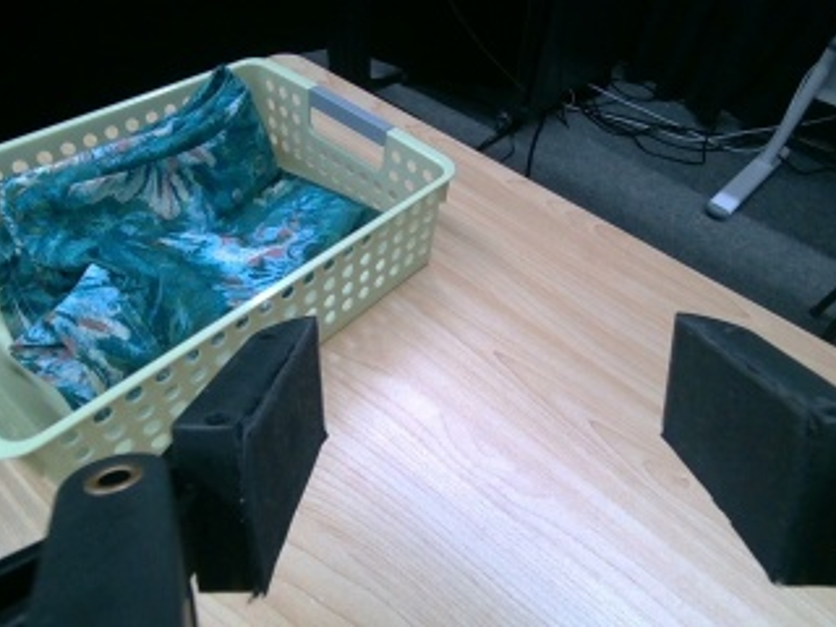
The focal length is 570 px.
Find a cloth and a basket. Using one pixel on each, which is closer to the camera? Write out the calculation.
Cloth: pixel (150, 231), depth: about 38.5 cm
Basket: pixel (3, 411), depth: about 31.8 cm
Compare the depths: 31.8 < 38.5
Closer: basket
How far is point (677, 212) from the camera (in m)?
1.595
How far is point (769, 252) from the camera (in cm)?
151.9
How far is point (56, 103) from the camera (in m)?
1.218
